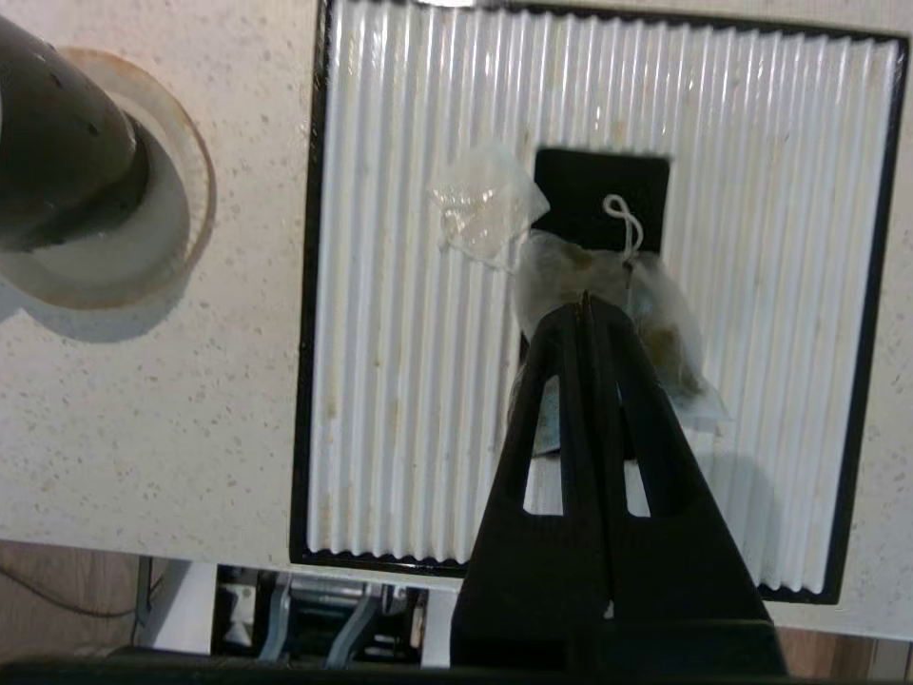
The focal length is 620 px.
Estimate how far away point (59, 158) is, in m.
0.217
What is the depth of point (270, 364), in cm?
29.5
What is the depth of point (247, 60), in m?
0.286
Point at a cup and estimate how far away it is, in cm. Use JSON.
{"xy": [33, 150], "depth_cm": 20.5}
